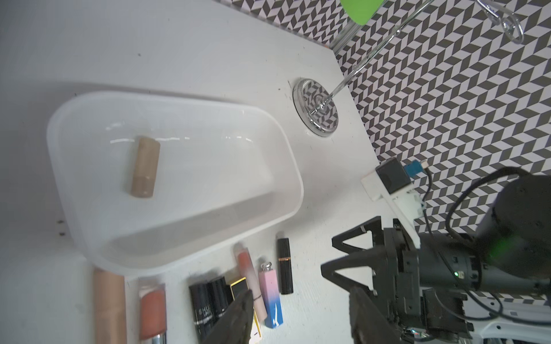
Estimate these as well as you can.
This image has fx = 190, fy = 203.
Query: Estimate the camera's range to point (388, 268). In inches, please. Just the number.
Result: 7.4
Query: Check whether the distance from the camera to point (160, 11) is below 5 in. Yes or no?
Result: No.
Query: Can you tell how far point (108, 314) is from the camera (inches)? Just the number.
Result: 7.1
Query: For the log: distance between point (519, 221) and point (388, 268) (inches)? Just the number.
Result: 3.9
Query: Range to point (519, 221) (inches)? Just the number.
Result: 5.3
